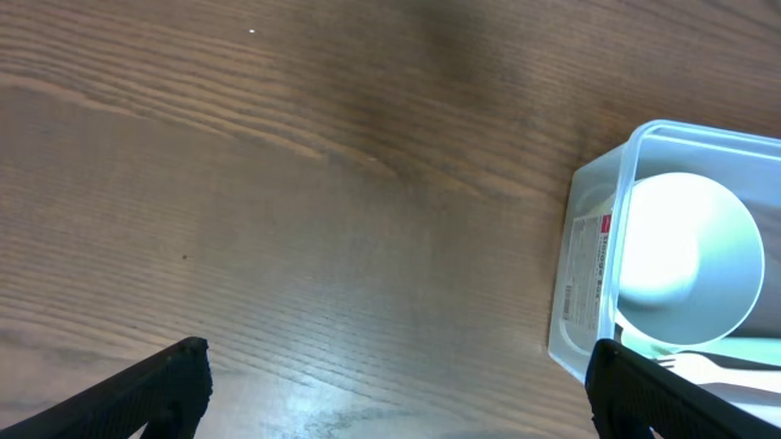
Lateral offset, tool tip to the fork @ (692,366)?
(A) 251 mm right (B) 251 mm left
(A)

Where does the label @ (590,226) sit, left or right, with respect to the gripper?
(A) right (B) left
(A)

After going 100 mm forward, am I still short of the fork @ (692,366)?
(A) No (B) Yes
(B)

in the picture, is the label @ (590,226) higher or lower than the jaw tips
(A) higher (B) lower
(A)

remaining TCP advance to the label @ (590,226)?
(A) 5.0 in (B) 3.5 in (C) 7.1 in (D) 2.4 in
(C)

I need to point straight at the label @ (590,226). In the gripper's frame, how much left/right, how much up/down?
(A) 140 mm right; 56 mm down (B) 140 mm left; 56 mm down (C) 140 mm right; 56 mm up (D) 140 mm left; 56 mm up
(A)

